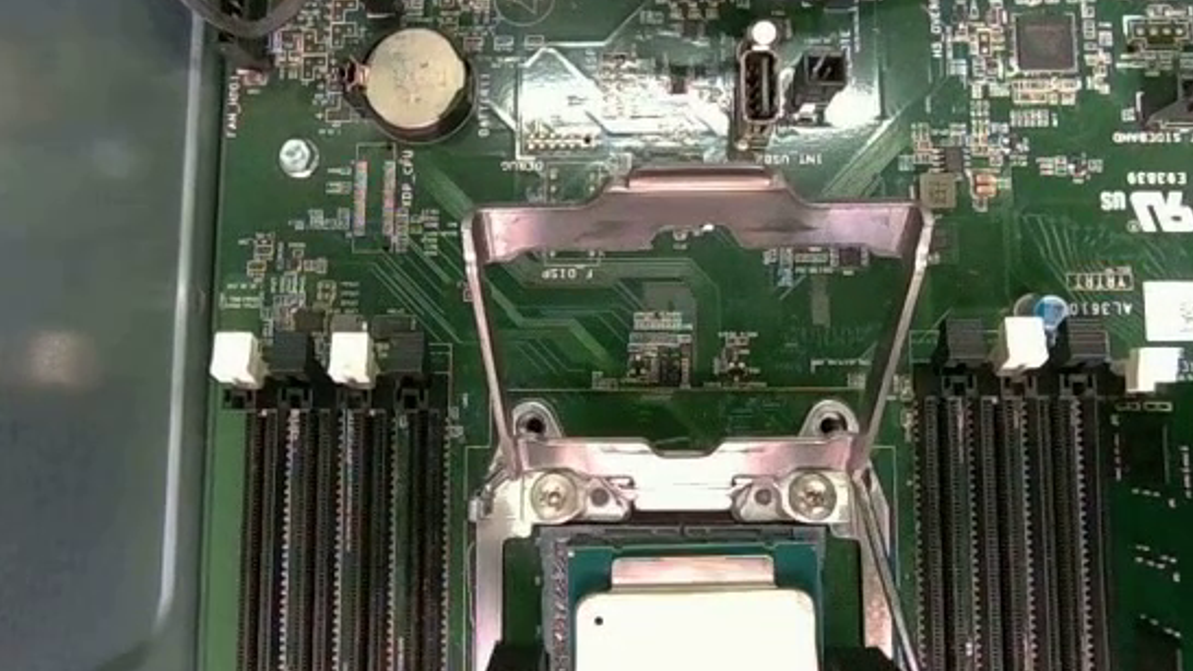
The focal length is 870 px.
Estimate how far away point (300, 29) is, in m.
0.173
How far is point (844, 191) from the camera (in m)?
0.167
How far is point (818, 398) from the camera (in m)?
0.162
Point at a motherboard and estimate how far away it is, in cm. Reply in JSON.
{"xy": [1093, 449], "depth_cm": 15.5}
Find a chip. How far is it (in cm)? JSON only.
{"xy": [1045, 38], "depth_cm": 16.8}
